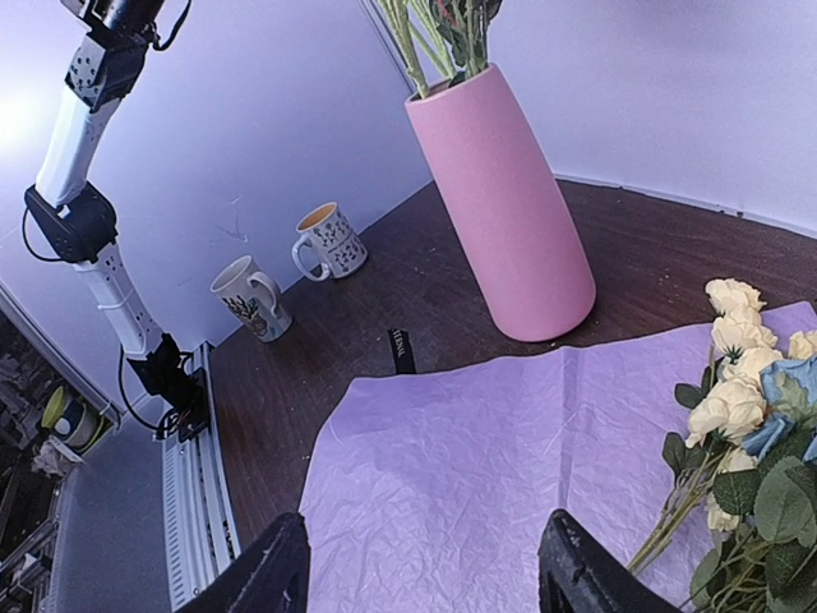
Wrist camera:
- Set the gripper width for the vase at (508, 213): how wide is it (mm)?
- 103 mm.
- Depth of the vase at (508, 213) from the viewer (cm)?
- 35.8 cm.
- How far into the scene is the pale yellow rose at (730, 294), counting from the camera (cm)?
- 31.8 cm.
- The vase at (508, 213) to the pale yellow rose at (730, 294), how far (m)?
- 0.219 m.
